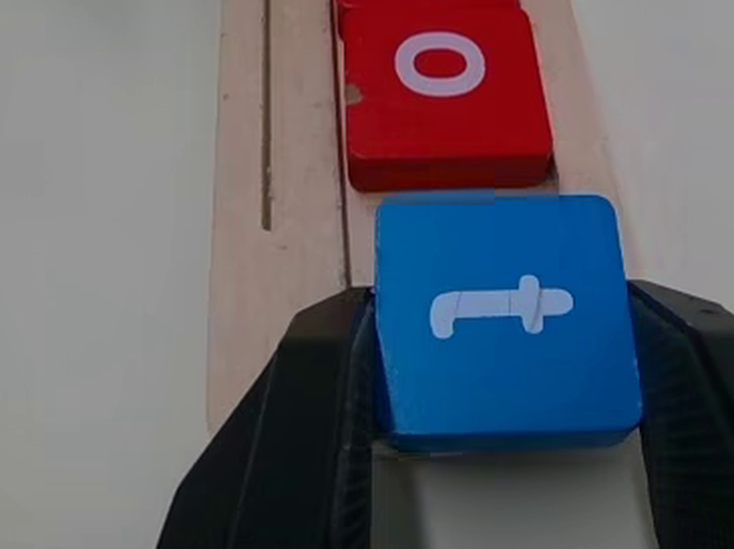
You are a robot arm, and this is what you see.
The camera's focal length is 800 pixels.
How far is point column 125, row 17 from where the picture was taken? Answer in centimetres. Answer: 14.5
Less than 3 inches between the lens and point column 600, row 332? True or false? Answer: False
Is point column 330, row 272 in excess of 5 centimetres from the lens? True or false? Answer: True
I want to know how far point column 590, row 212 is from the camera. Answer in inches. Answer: 3.8
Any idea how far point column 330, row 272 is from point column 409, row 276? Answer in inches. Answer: 0.9
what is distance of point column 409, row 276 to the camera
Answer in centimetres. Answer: 9.4
